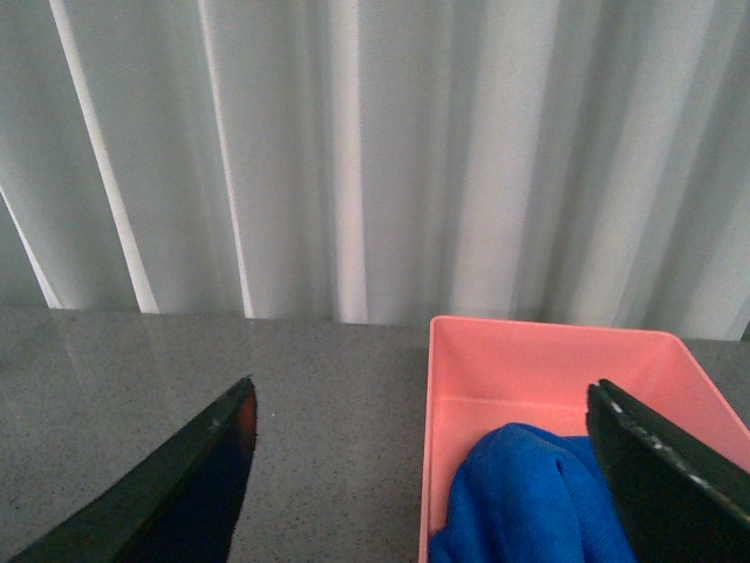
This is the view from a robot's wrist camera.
Figure out whether the towel near (530, 499) lies left or right of the hand.
=> right
Please report the up or down distance, in the wrist camera image, between the gripper's pointing line and the towel near (530, 499). Round it.
=> down: 8 inches
how far ahead of the gripper tips is the towel near (530, 499) along its axis
Round it.
=> approximately 5 inches
